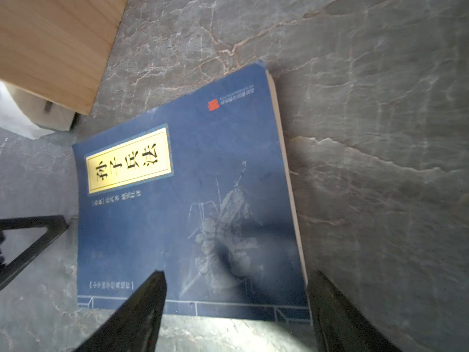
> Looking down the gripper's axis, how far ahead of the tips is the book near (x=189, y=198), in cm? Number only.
4.3
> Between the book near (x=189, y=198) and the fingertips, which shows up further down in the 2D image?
the fingertips
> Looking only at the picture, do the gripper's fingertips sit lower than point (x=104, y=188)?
yes
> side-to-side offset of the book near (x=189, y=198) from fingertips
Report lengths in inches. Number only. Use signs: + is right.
-1.1
